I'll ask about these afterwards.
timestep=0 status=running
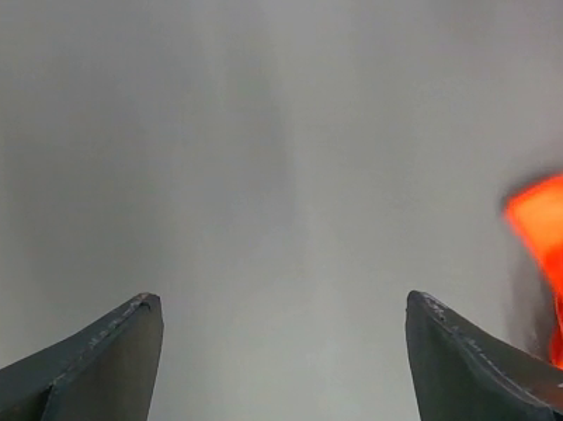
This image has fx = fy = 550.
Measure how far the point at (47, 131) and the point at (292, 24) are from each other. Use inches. 5.0
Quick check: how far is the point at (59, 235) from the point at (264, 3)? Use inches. 5.8
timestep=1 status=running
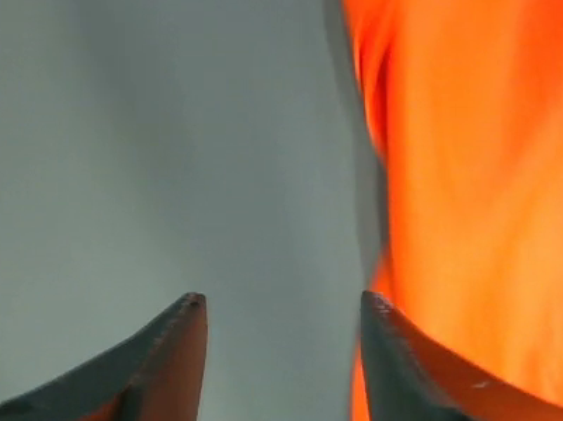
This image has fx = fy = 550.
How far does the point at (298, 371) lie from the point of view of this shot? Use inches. 11.7
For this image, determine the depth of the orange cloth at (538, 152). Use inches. 9.8
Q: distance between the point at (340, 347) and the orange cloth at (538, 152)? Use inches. 5.4
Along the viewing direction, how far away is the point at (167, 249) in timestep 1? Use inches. 10.8
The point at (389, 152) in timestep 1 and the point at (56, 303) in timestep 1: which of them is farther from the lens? point at (56, 303) in timestep 1
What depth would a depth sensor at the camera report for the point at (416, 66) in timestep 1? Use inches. 9.3
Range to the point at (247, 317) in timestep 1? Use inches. 11.3
